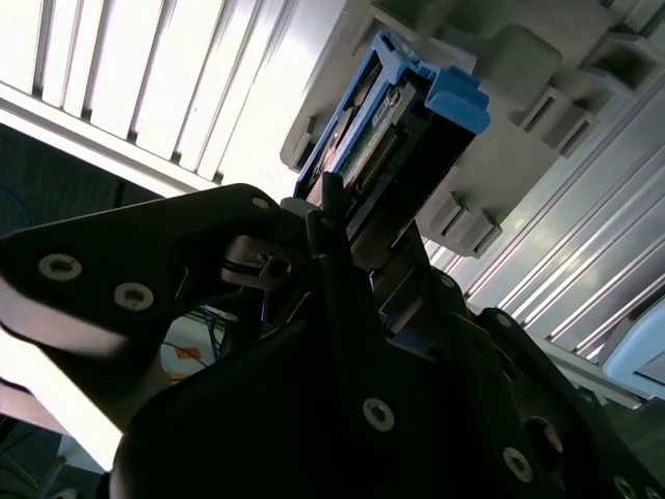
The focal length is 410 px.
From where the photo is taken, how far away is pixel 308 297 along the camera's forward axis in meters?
0.096

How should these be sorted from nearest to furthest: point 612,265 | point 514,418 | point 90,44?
1. point 514,418
2. point 90,44
3. point 612,265

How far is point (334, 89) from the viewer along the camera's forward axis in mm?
319

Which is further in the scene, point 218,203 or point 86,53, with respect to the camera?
point 86,53

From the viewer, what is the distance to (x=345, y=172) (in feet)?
0.535

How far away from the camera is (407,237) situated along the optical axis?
14.3 cm

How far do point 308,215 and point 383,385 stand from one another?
59 mm

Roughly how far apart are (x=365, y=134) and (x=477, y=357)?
9.9 centimetres

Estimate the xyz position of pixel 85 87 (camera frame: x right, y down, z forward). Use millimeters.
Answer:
(-202, -131, 334)

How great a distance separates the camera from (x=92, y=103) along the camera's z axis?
34.2 centimetres

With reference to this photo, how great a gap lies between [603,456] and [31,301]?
4.39 inches

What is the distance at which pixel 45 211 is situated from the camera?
1331 mm

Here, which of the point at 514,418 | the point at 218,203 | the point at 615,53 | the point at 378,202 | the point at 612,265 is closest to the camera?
the point at 514,418

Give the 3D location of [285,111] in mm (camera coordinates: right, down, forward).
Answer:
(-38, -112, 339)

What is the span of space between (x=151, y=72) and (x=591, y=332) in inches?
20.04

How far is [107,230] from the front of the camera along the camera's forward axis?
8.1 cm

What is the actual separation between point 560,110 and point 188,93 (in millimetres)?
297

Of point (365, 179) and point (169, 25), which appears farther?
point (169, 25)

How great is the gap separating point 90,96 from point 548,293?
1.536 ft

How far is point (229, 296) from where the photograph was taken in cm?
11.3

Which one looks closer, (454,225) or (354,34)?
(354,34)

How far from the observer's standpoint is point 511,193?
36.2 centimetres

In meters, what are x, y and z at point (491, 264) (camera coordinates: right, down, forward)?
(0.161, 0.017, 0.411)
